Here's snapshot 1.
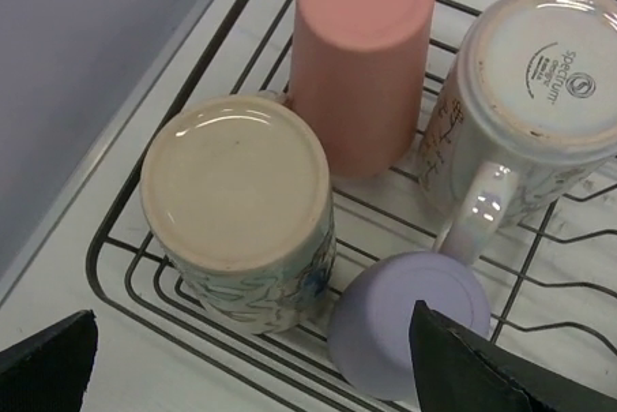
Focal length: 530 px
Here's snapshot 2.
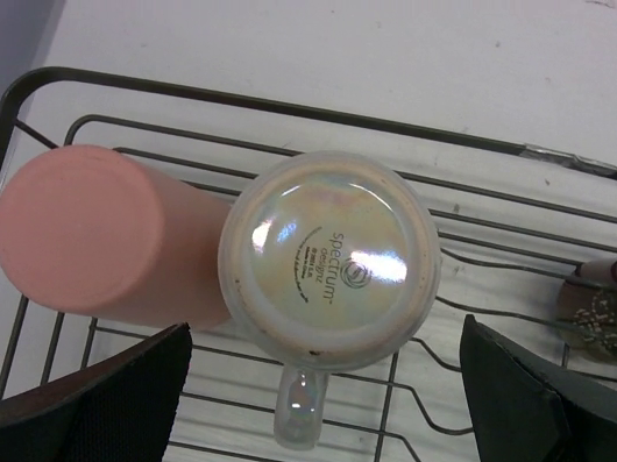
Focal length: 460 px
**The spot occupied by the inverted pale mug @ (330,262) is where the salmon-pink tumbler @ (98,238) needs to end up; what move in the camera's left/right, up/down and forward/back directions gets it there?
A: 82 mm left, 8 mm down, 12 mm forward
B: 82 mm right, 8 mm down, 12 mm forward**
B: 82 mm right, 8 mm down, 12 mm forward

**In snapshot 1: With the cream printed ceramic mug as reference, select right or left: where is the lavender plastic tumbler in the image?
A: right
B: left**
B: left

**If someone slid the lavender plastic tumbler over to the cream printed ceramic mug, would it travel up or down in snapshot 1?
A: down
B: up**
B: up

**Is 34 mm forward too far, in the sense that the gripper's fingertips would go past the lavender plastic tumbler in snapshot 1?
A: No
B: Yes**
A: No

